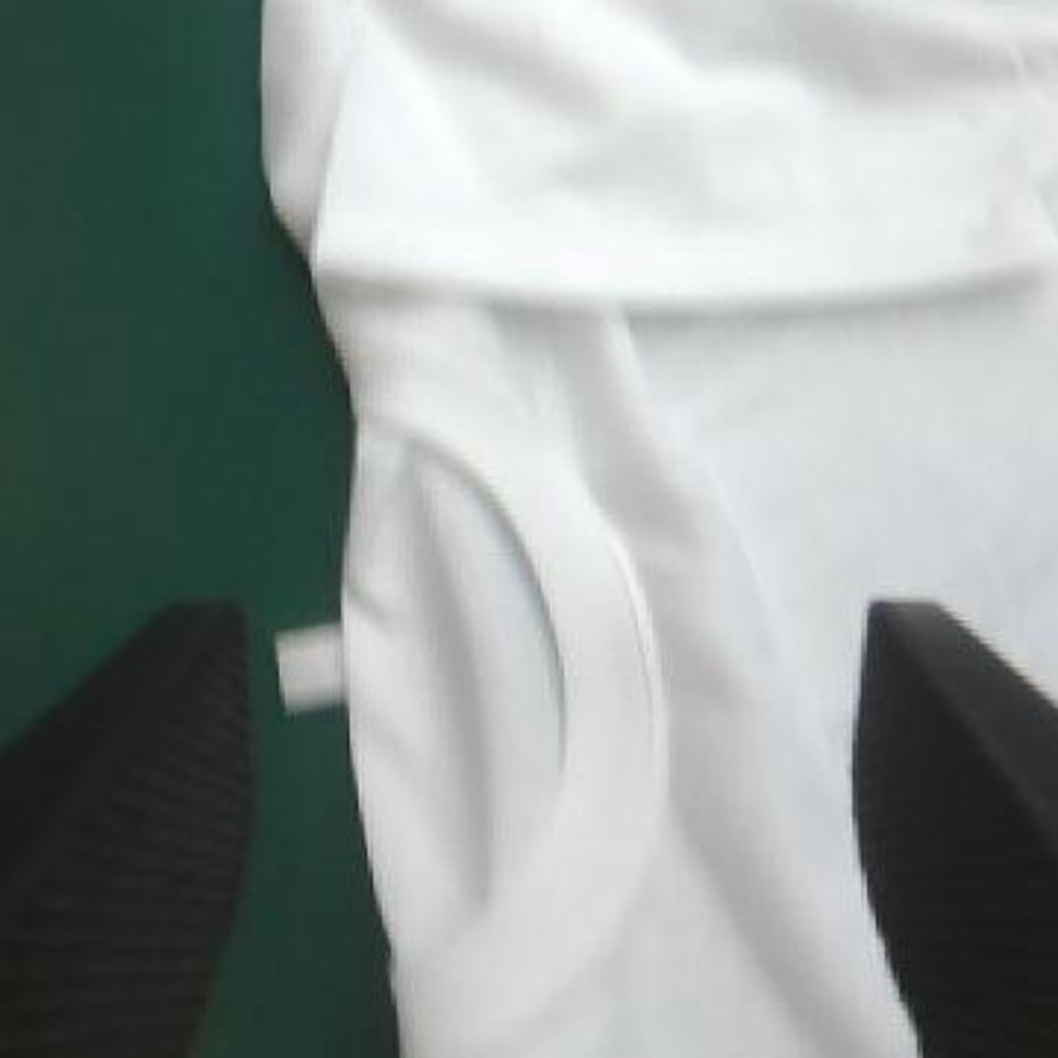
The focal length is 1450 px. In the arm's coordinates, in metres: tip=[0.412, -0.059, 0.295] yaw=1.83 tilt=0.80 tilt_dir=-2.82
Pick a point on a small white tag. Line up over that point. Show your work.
Small white tag: at (310, 668)
Spot straight below the gripper: (627, 883)
Error right in the picture ≈ -0.072 m
Error up in the picture ≈ 0.049 m
Picture right, in the arm's axes = (cos(yaw), sin(yaw)) = (cos(1.83), sin(1.83)) = (-0.256, 0.967)
Picture up, in the arm's axes = (-sin(yaw), cos(yaw)) = (-0.967, -0.256)
Move = error right × picture right + error up × picture up = -0.072 × (-0.256, 0.967) + 0.049 × (-0.967, -0.256) = (-0.029, -0.082) m
Goal = tip + move = (0.412, -0.059) + (-0.029, -0.082) = (0.383, -0.141) m
Distance to move = √((-0.029)² + (-0.082)²) = 0.087 m
Lined up before the move (within 0.02 m)? 0.087 ≥ 0.02, so no
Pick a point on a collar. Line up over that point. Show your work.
Collar: at (574, 780)
Spot straight below the gripper: (627, 883)
Error right in the picture ≈ -0.011 m
Error up in the picture ≈ 0.021 m
Picture right, in the arm's axes = (cos(yaw), sin(yaw)) = (cos(1.83), sin(1.83)) = (-0.256, 0.967)
Picture up, in the arm's axes = (-sin(yaw), cos(yaw)) = (-0.967, -0.256)
Move = error right × picture right + error up × picture up = -0.011 × (-0.256, 0.967) + 0.021 × (-0.967, -0.256) = (-0.017, -0.016) m
Goal = tip + move = (0.412, -0.059) + (-0.017, -0.016) = (0.395, -0.075) m
Distance to move = √((-0.017)² + (-0.016)²) = 0.023 m
Lined up before the move (within 0.02 m)? 0.023 ≥ 0.02, so no
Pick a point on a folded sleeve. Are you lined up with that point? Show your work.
Folded sleeve: at (648, 101)
Spot straight below the gripper: (627, 883)
Error right in the picture ≈ 0.014 m
Error up in the picture ≈ 0.187 m
Picture right, in the arm's axes = (cos(yaw), sin(yaw)) = (cos(1.83), sin(1.83)) = (-0.256, 0.967)
Picture up, in the arm's axes = (-sin(yaw), cos(yaw)) = (-0.967, -0.256)
Move = error right × picture right + error up × picture up = 0.014 × (-0.256, 0.967) + 0.187 × (-0.967, -0.256) = (-0.184, -0.034) m
Goal = tip + move = (0.412, -0.059) + (-0.184, -0.034) = (0.228, -0.093) m
Distance to move = √((-0.184)² + (-0.034)²) = 0.187 m
Lined up (within 0.02 m)? 0.187 ≥ 0.02, so no
